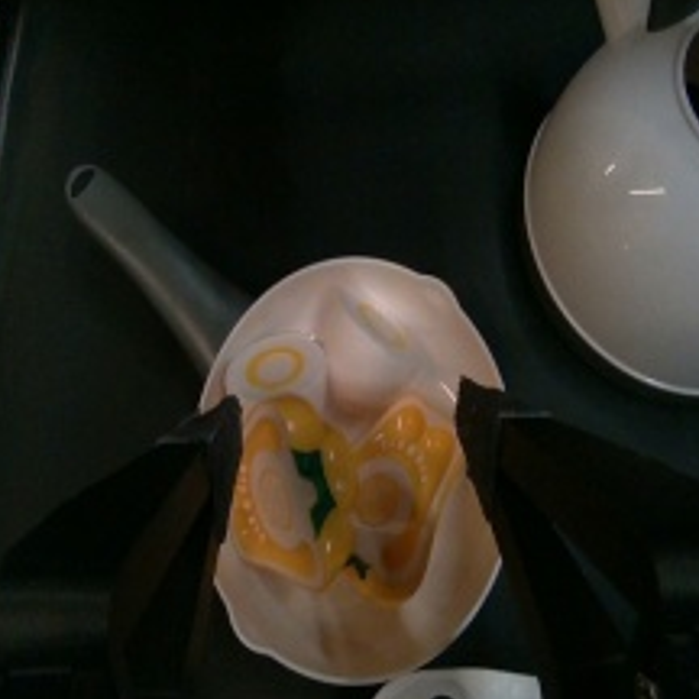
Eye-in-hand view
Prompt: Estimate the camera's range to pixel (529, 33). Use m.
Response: Around 0.302 m.

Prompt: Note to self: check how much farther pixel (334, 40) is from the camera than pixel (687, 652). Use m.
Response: Around 0.236 m.

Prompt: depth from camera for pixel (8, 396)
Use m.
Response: Around 0.245 m.

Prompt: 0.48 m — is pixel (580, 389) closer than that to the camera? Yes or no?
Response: Yes.

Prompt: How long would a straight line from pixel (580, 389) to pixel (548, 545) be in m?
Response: Around 0.130 m.

